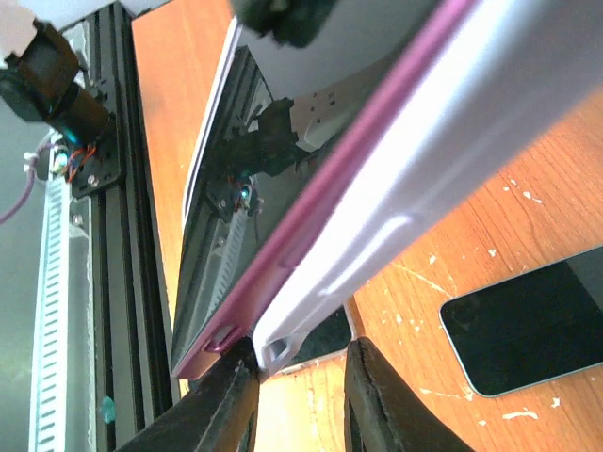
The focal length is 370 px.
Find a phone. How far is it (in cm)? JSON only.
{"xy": [529, 330], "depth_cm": 25.8}
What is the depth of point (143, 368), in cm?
33.5
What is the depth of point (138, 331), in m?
0.352
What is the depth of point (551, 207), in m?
0.295
